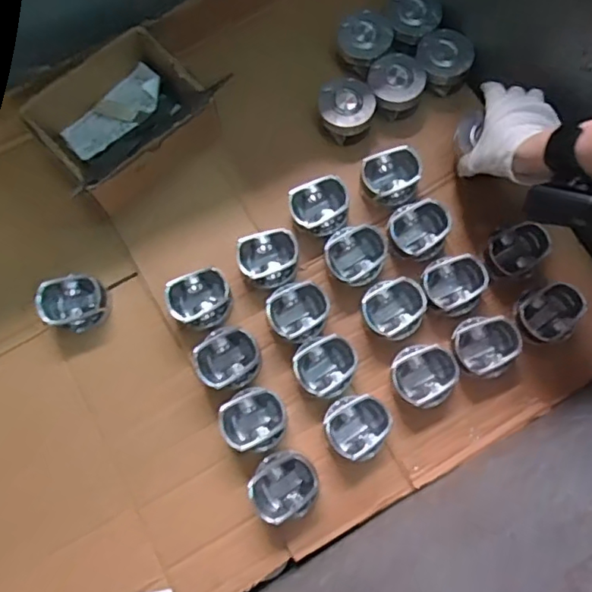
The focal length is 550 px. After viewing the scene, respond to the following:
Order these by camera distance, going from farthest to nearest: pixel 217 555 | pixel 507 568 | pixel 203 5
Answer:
pixel 203 5 > pixel 217 555 > pixel 507 568

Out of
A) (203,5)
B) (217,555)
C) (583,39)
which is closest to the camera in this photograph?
(583,39)

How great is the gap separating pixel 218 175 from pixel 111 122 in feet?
0.496

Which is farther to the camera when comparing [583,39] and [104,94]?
[104,94]

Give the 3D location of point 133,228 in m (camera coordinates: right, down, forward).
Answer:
(-0.210, -0.088, 0.714)

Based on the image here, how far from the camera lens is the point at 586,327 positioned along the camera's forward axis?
27.72 inches

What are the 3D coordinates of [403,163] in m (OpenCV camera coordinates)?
(0.140, -0.172, 0.721)

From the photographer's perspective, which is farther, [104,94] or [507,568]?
[104,94]

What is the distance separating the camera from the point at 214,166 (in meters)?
0.708

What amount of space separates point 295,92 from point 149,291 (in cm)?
36.8

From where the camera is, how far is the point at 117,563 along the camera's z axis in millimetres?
662

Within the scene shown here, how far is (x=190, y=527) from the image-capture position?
2.163 feet

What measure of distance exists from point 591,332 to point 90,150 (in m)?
0.672

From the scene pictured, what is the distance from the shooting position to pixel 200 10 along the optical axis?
0.712 meters

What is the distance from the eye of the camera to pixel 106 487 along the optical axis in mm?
686

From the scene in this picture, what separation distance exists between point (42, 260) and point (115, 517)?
1.104ft

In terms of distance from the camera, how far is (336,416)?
64.1 cm

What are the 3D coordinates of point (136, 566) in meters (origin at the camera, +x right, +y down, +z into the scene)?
(-0.189, 0.321, 0.656)

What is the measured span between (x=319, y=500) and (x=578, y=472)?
31.3 centimetres

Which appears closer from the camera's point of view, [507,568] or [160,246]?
[507,568]

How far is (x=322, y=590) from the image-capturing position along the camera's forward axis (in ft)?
1.699

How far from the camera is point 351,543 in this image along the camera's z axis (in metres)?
0.607

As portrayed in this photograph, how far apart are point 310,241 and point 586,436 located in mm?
379
